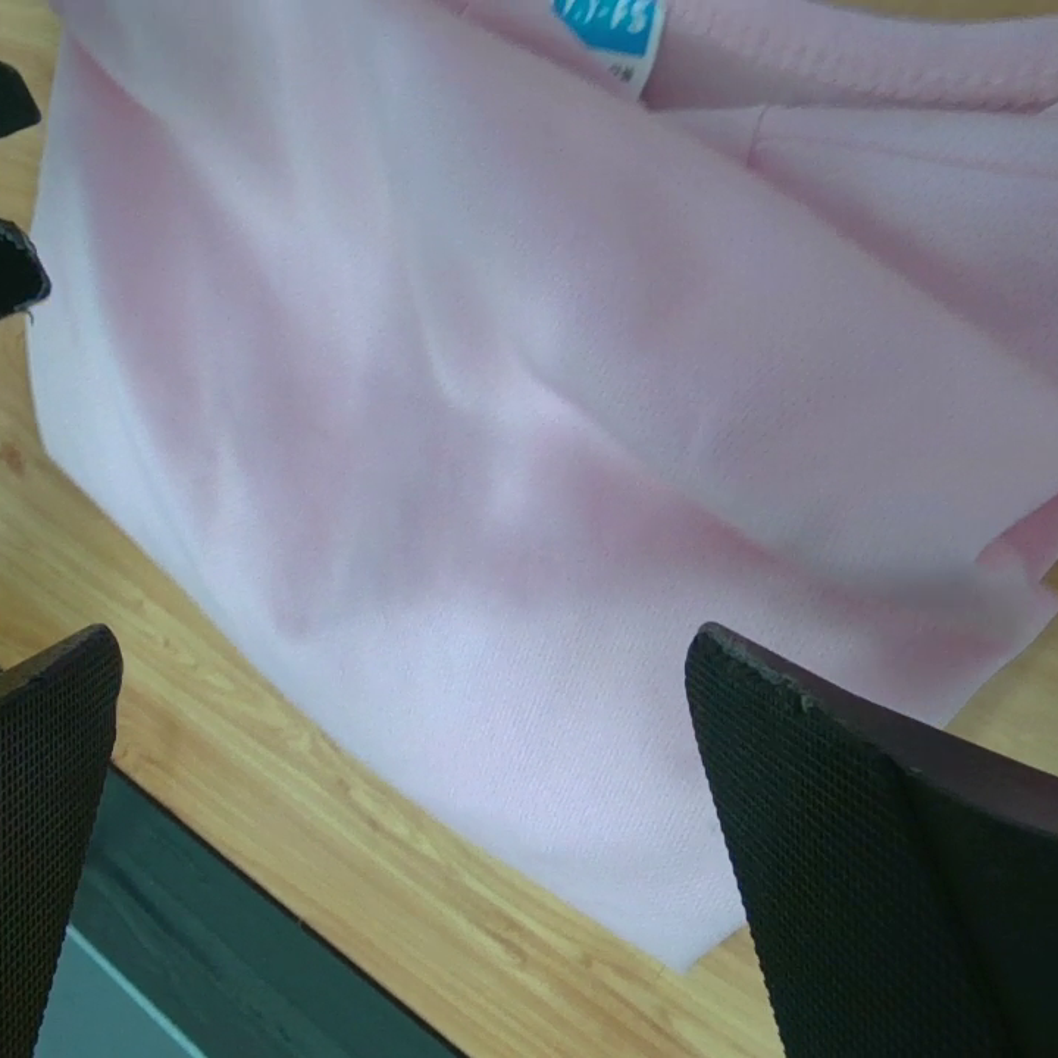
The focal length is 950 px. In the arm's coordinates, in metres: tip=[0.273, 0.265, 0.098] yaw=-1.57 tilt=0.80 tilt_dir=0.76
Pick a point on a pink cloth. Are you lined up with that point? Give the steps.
Pink cloth: at (877, 218)
Where the gripper would land if lowered vertically: (571, 535)
Offset right in the picture ≈ 0.044 m
Offset up in the picture ≈ 0.061 m
Picture right, in the arm's axes = (cos(yaw), sin(yaw)) = (cos(-1.57), sin(-1.57)) = (0.001, -1.000)
Picture up, in the arm's axes = (-sin(yaw), cos(yaw)) = (1.000, 0.001)
Move = offset right · picture right + offset up · picture up = 0.044 · (0.001, -1.000) + 0.061 · (1.000, 0.001) = (0.061, -0.044) m
Target = tip + move = (0.273, 0.265) + (0.061, -0.044) = (0.334, 0.221) m
Length of the move = √(0.061² + (-0.044)²) = 0.075 m
Lined up (within 0.02 m)? 0.075 ≥ 0.02, so no
